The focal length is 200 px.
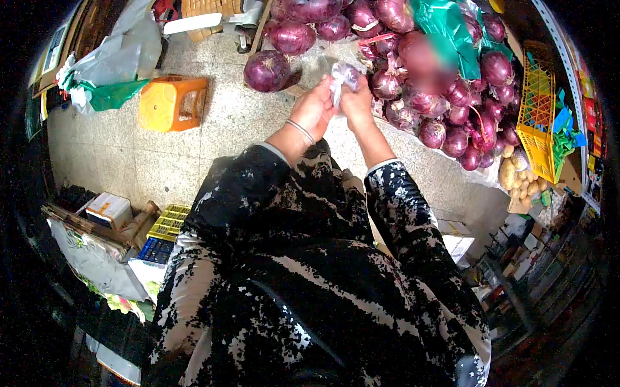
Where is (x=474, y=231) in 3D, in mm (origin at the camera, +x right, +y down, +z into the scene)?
(1973, 431, 1765)

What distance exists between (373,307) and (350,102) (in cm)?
31.3

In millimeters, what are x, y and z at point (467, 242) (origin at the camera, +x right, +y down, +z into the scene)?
(1473, 443, 1411)

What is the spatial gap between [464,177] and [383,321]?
89.4 cm

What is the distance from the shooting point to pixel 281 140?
28.4 centimetres

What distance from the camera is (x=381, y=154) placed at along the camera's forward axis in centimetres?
33.0

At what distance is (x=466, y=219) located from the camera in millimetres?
1665

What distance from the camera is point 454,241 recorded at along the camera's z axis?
1371 millimetres

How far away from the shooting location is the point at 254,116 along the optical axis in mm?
1048

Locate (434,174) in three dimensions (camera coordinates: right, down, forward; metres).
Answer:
(0.980, -0.164, 1.357)

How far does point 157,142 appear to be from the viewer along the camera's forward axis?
1.056 m

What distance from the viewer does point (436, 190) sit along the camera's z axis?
144.6 centimetres

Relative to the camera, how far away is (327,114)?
34.6 cm

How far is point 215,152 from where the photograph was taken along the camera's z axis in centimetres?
111.2

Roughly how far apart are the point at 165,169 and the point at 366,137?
1388 millimetres

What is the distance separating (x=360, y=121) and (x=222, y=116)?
0.973 meters
